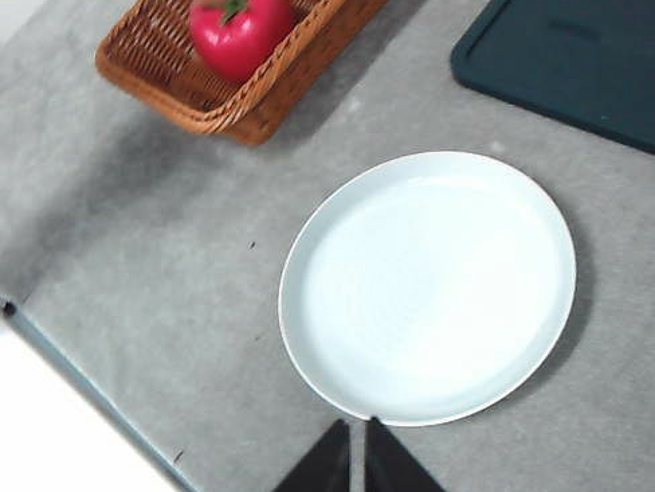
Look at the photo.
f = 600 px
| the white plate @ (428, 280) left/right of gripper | right |
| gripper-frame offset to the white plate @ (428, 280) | 4.7 centimetres right, 5.9 centimetres down and 25.4 centimetres forward |
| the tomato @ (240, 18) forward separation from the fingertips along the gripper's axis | 41.2 centimetres |
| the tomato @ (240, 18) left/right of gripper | left |
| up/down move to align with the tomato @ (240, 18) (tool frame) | 10.0 centimetres up |
